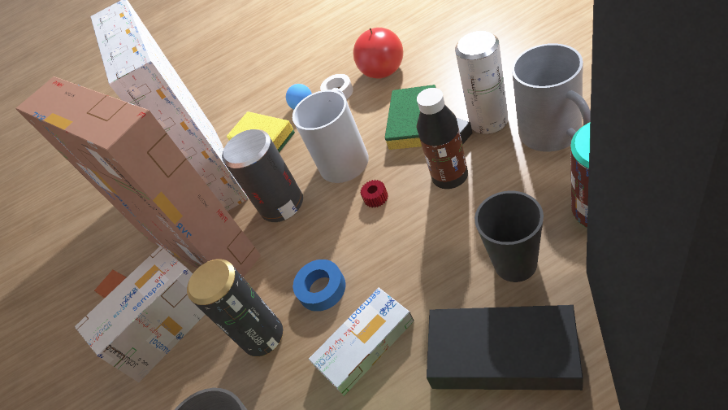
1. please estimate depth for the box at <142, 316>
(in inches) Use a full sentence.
In this image, the depth of the box at <142, 316> is roughly 25.1 inches.
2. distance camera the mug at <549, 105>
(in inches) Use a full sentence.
From where the picture was taken, the mug at <549, 105> is about 25.6 inches away.
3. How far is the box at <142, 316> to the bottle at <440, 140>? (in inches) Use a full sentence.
The distance of the box at <142, 316> from the bottle at <440, 140> is about 15.7 inches.
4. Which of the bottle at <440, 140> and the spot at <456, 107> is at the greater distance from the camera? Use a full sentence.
Measured from the camera, the farther of the bottle at <440, 140> and the spot at <456, 107> is the spot at <456, 107>.
